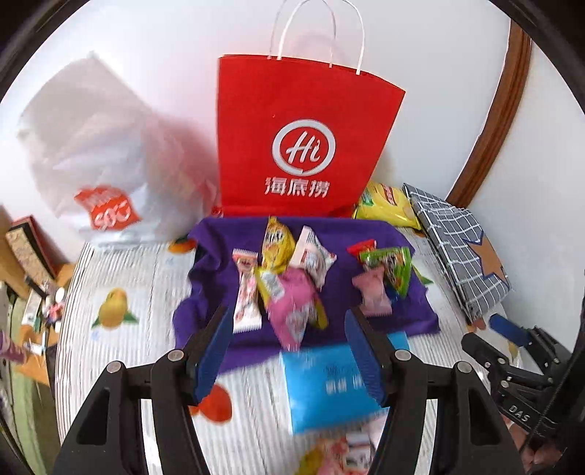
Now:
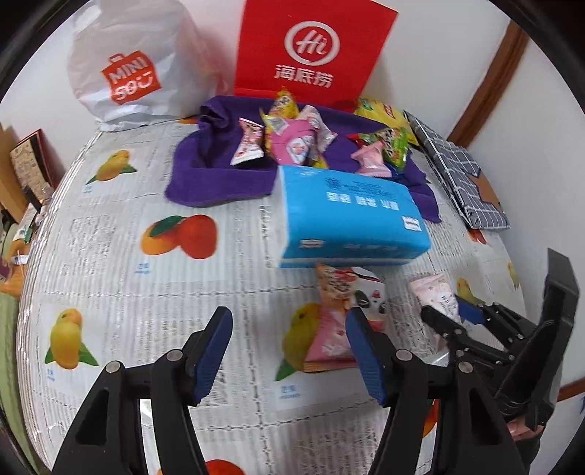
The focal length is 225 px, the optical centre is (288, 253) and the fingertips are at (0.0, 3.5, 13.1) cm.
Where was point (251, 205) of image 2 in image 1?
[257, 372]
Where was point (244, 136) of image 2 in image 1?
[240, 284]
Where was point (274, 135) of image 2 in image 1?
[271, 304]
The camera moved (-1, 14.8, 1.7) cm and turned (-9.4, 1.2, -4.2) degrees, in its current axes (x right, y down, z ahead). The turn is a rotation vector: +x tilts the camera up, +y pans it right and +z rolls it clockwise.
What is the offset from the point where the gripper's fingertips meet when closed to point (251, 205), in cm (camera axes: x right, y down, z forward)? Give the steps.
In image 1: (257, 372)
Lens distortion: too large to triangulate
Depth ≈ 24.3 cm
Right of the camera ≈ -4.1 cm
Down from the camera ≈ -5.4 cm
From the fingertips = (right, down, depth) − fingertips = (-4.1, -5.4, 24.3) − (0.0, 3.5, 13.1) = (-4.1, -8.9, 11.2) cm
Would the fingertips close on that exact spot? no
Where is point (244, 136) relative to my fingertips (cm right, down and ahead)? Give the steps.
In image 1: (240, 284)
Lens distortion: too large to triangulate
Depth ≈ 27.2 cm
Right of the camera ≈ -6.0 cm
Down from the camera ≈ -16.0 cm
From the fingertips = (right, down, depth) − fingertips = (-6.0, -16.0, 27.2) − (0.0, 3.5, 13.1) = (-6.0, -19.5, 14.1) cm
Would the fingertips close on that exact spot? no
